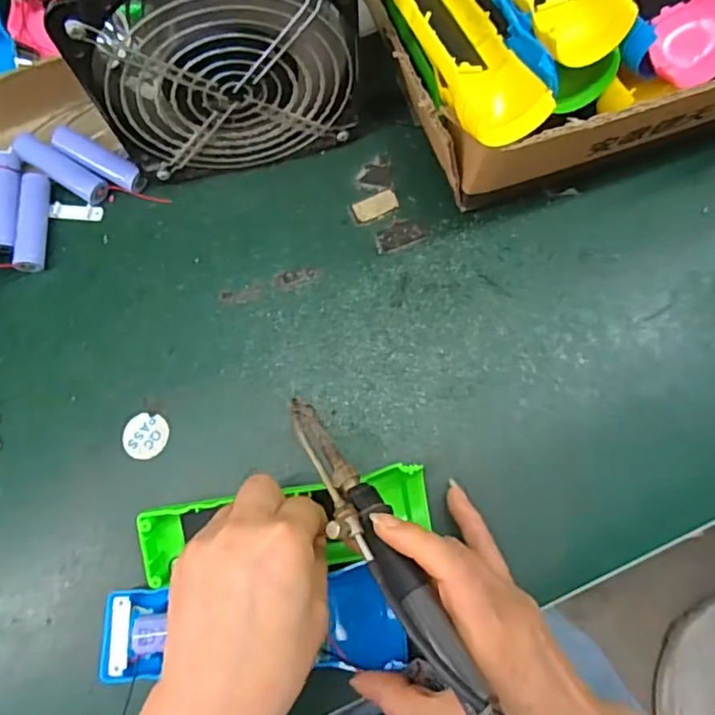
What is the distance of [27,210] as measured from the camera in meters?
0.384

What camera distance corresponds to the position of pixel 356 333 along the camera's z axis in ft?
1.209

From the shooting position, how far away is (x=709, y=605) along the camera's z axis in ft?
3.124

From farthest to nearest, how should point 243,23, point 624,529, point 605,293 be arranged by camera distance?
point 605,293 > point 624,529 > point 243,23

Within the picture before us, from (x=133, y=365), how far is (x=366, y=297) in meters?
0.153

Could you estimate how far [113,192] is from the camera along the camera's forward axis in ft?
1.307

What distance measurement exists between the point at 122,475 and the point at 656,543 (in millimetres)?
308

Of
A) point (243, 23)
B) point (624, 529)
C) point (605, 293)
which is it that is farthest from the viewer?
point (605, 293)

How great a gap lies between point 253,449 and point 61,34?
23.7 centimetres

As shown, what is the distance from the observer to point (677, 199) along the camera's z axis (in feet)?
1.258

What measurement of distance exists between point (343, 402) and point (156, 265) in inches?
6.11

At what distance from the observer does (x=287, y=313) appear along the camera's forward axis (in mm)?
373

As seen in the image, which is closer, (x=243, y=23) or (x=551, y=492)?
(x=243, y=23)

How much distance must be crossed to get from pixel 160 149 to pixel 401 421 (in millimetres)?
223

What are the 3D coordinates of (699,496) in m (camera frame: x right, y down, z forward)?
(0.193, 0.078, 0.333)

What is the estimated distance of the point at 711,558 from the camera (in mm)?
966

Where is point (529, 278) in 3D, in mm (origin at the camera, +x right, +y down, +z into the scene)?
(111, -51, 371)

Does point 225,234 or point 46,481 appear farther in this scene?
point 225,234

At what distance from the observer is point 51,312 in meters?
0.381

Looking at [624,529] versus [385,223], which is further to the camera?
[385,223]

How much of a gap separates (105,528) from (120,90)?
245 millimetres

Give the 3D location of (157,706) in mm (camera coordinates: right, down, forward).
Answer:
(-79, 137, 240)

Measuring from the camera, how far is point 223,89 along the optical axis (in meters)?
0.319
